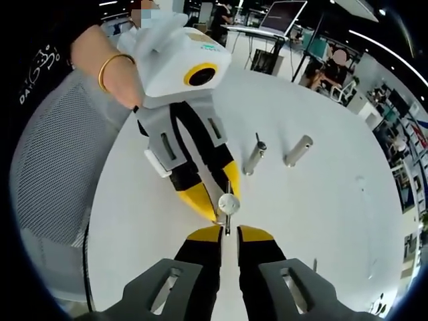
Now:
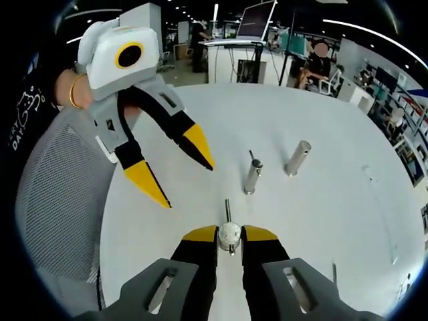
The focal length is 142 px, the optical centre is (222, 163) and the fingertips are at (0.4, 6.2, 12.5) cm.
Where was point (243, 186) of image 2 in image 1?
[242, 166]
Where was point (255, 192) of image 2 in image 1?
[253, 174]
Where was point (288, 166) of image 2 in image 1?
[288, 157]
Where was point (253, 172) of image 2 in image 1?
[256, 153]
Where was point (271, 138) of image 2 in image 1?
[277, 127]
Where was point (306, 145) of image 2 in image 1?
[308, 140]
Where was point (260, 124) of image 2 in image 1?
[269, 113]
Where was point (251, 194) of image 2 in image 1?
[249, 175]
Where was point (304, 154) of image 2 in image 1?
[305, 148]
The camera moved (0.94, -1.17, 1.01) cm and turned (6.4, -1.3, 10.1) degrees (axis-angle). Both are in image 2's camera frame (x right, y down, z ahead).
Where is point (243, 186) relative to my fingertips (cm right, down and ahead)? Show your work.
Same point in image 1: (242, 166)
Lens distortion: small
With the camera's turn undone = (242, 166) rotated by (-6.4, 1.3, -10.1) degrees = (247, 178)
Parallax in y = 178 − 186 = -8 px, too small to triangulate
Estimated depth ≈ 20.9 cm
Right of the camera = (x − centre x) × depth / focal length = (243 − 222) × 20.9 / 142 = 3.1 cm
Down from the camera = (y − centre y) × depth / focal length = (186 − 163) × 20.9 / 142 = 3.4 cm
Offset = (right, down, depth) − fingertips = (3.1, 3.4, 20.9) − (0.4, 6.2, 12.5) = (2.7, -2.8, 8.4) cm
Between the fingers? no
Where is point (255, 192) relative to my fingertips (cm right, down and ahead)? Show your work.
Same point in image 1: (253, 174)
Lens distortion: small
With the camera's turn undone = (253, 174) rotated by (-6.4, 1.3, -10.1) degrees = (260, 184)
Parallax in y = 184 − 192 = -8 px, too small to triangulate
Estimated depth ≈ 20.2 cm
Right of the camera ≈ 4.8 cm
Down from the camera ≈ 4.3 cm
Offset = (right, down, depth) − fingertips = (4.8, 4.3, 20.2) − (0.4, 6.2, 12.5) = (4.4, -1.9, 7.7) cm
Between the fingers? no
